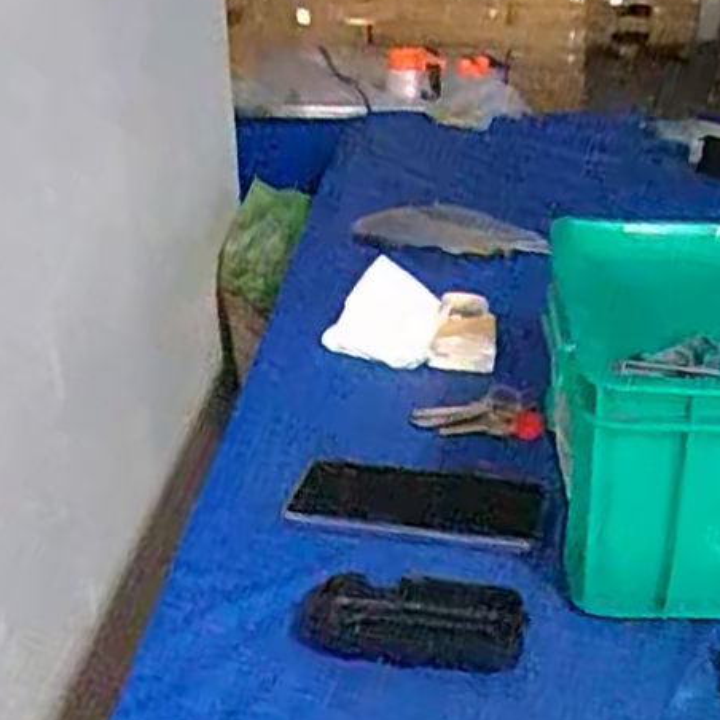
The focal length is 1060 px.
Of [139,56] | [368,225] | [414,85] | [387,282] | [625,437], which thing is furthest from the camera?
[414,85]

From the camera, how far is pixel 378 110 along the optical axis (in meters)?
2.088

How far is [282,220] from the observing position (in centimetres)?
159.0

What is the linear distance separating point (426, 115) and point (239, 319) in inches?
26.69

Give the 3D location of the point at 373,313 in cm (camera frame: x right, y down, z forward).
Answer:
(1.2, -4.0, 91.3)

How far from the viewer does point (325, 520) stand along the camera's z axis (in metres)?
0.666

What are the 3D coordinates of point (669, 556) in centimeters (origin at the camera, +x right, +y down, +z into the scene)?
(17.1, 10.8, 56.9)

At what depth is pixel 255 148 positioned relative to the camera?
6.073 feet

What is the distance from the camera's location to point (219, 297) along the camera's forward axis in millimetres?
1623

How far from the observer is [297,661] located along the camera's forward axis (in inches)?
22.22

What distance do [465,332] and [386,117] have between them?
51.56 inches

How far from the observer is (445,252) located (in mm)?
1139

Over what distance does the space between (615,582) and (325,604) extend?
16.4 centimetres

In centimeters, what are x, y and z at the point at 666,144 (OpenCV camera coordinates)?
(49.3, -34.8, 169.0)

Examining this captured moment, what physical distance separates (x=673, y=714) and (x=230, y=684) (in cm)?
22.8

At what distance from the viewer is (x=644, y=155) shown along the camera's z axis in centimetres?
174.4

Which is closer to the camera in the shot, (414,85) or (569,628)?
(569,628)

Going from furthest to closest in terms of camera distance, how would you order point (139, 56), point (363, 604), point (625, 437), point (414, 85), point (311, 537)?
point (414, 85) → point (139, 56) → point (311, 537) → point (363, 604) → point (625, 437)

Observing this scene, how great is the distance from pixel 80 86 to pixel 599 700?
3.781 ft

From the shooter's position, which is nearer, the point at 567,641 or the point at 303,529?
the point at 567,641

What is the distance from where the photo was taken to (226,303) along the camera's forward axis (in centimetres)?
163.4

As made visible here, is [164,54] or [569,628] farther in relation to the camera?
[164,54]

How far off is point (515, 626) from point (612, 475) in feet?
0.311
